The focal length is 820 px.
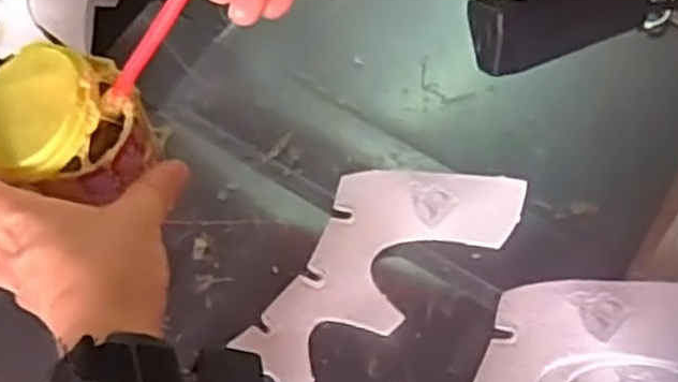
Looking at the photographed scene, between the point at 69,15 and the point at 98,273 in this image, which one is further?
the point at 69,15

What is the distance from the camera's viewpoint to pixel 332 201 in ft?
1.422

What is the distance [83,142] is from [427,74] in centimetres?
19.3

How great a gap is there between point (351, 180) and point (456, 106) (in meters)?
0.076

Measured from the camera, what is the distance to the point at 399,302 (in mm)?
402

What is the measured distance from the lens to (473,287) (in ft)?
1.330

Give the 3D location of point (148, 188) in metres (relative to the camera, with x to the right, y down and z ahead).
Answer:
(-0.087, -0.001, 0.383)

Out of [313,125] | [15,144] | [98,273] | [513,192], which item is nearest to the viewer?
[98,273]

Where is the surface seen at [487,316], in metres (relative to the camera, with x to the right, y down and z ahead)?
(0.072, 0.061, 0.395)

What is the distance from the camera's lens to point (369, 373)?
1.274 feet

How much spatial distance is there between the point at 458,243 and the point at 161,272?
149mm

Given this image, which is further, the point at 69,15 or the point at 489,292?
the point at 69,15

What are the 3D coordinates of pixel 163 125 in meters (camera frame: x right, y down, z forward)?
(-0.097, -0.036, 0.466)

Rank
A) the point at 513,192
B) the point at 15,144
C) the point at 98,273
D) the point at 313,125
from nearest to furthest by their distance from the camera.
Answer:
the point at 98,273, the point at 15,144, the point at 513,192, the point at 313,125

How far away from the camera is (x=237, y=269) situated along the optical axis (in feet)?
1.377

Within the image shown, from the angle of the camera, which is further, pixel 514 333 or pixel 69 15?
pixel 69 15

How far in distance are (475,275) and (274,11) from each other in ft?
0.522

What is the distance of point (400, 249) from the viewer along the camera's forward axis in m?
0.417

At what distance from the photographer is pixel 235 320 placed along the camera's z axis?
0.407 metres

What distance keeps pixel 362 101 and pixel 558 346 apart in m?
0.175

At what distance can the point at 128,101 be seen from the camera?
0.388 metres

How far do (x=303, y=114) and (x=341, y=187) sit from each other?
0.055 metres

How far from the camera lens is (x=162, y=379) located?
307mm
